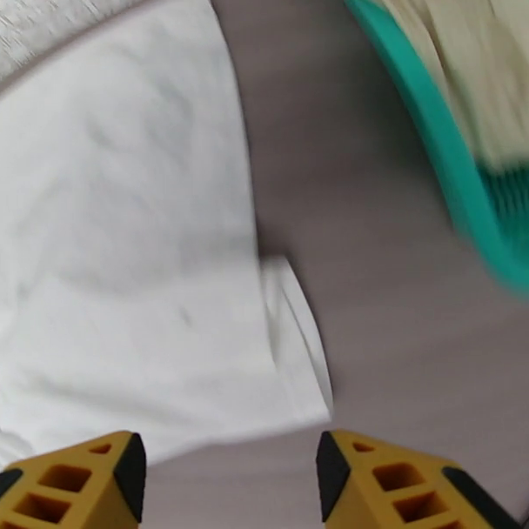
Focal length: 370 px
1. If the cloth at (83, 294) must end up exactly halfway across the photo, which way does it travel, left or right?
Right
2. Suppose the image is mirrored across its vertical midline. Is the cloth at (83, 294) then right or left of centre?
Right
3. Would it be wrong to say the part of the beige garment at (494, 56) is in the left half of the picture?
Yes
